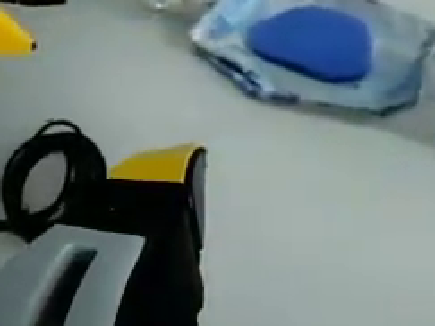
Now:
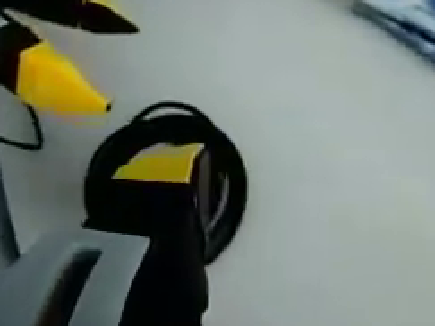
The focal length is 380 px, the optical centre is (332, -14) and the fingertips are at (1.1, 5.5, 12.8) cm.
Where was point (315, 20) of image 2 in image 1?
[164, 59]
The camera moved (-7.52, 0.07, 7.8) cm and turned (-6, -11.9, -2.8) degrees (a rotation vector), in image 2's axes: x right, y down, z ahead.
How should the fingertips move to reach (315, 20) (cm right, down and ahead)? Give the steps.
Match in image 1: (164, 59)
Lens distortion: too large to triangulate
Depth ≈ 27.8 cm
Right of the camera = (x − centre x) × depth ÷ focal length = (315 − 332) × 27.8 ÷ 380 = -1.2 cm
Down from the camera = (y − centre y) × depth ÷ focal length = (20 − (-14)) × 27.8 ÷ 380 = 2.5 cm
Offset = (right, down, depth) − fingertips = (-1.2, 2.5, 27.8) − (1.1, 5.5, 12.8) = (-2.3, -3.0, 15.0) cm
Between the fingers? no
